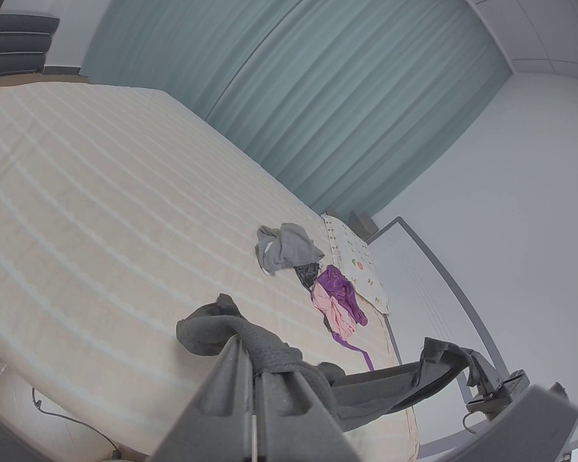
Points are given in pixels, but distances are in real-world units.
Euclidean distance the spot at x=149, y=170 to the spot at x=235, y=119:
122.6 cm
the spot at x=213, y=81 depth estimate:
131.8 cm
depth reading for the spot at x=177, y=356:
26.9 cm
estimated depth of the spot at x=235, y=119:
148.0 cm
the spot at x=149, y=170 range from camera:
49.6 cm
